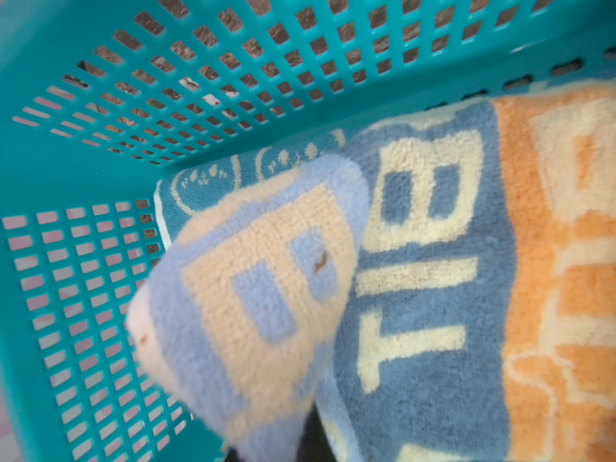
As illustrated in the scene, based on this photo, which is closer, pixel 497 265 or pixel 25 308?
pixel 497 265

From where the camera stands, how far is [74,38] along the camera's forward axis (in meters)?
0.07

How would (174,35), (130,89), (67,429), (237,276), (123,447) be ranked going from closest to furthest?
(237,276)
(174,35)
(130,89)
(67,429)
(123,447)

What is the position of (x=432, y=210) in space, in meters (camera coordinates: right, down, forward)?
(0.041, -0.006, 0.092)

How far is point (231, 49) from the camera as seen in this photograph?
3.56 inches

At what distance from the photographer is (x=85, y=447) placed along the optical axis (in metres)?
0.14

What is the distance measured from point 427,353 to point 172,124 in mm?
152

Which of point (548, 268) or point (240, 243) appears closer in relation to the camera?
point (240, 243)

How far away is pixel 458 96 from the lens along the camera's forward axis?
0.13m

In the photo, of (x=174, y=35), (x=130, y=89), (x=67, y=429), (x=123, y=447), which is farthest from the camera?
(x=123, y=447)

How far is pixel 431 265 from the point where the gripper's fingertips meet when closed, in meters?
0.07

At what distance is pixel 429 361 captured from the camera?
10.8cm

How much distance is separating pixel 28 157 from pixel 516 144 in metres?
0.21

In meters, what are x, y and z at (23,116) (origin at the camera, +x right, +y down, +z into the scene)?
(-0.122, -0.046, 0.097)

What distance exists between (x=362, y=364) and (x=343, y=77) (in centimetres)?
11.5

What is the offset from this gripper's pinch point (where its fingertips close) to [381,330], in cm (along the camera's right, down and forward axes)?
(4.0, -1.5, 1.2)

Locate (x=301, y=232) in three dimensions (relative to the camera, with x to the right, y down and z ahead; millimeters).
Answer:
(-2, 0, 66)

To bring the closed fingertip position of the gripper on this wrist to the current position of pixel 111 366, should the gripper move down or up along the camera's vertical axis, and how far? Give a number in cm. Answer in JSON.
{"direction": "down", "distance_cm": 3.0}

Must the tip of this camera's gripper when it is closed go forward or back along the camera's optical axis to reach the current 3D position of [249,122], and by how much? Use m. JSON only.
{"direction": "forward", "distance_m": 0.045}

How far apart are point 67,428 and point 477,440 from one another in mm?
203

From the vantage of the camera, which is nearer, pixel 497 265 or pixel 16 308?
pixel 497 265

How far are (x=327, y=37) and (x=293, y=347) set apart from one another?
0.319 feet

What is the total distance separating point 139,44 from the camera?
3.32 inches

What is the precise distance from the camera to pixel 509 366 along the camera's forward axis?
104 millimetres

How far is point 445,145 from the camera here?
3.48 inches

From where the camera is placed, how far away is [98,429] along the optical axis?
14.3 cm
